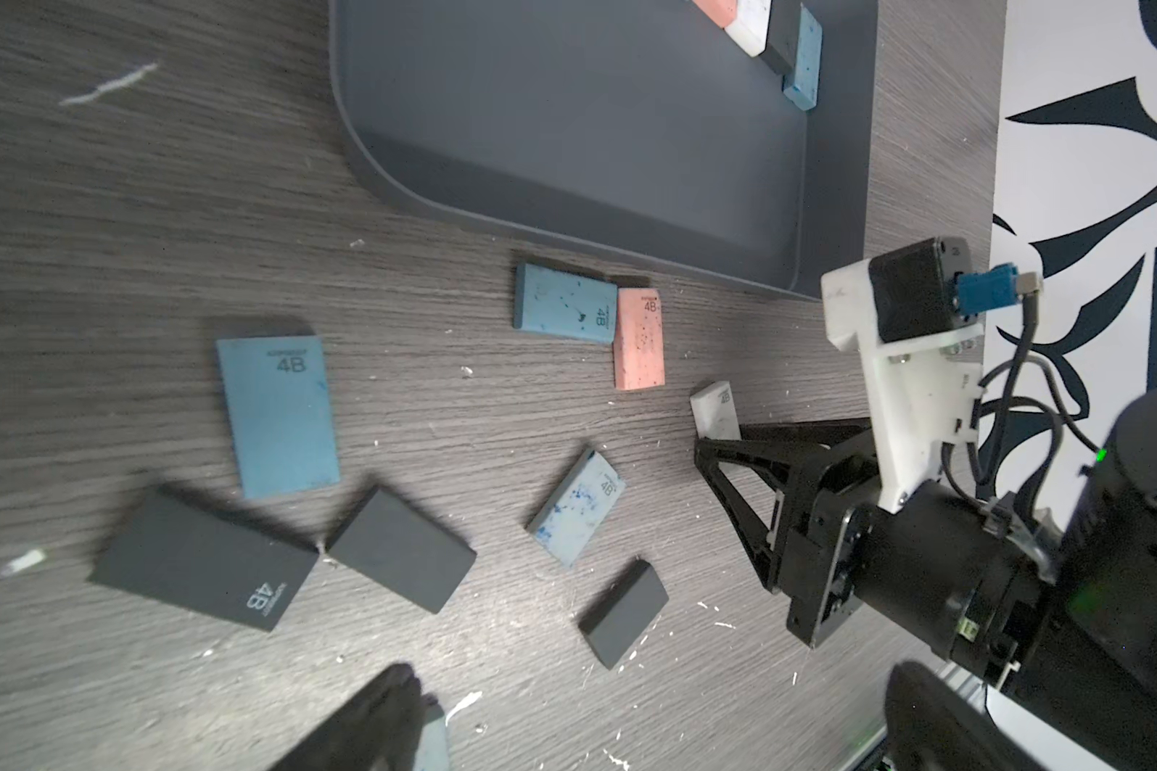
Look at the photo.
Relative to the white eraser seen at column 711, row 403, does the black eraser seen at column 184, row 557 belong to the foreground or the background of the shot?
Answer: the foreground
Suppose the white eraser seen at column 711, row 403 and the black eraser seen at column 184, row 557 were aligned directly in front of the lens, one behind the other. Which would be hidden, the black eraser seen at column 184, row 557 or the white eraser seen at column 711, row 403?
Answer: the white eraser
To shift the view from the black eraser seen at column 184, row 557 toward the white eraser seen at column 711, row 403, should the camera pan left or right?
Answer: right
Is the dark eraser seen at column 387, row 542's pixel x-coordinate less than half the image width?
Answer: yes
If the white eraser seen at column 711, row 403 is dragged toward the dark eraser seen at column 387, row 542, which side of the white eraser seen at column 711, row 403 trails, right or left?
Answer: right
